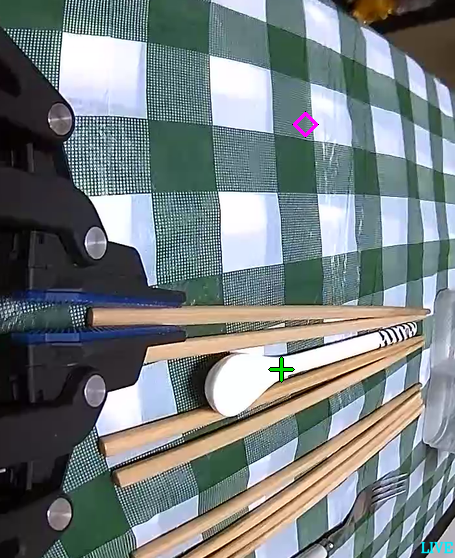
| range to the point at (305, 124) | 0.18m |
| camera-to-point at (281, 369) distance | 0.17m |
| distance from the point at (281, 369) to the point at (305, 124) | 0.12m |
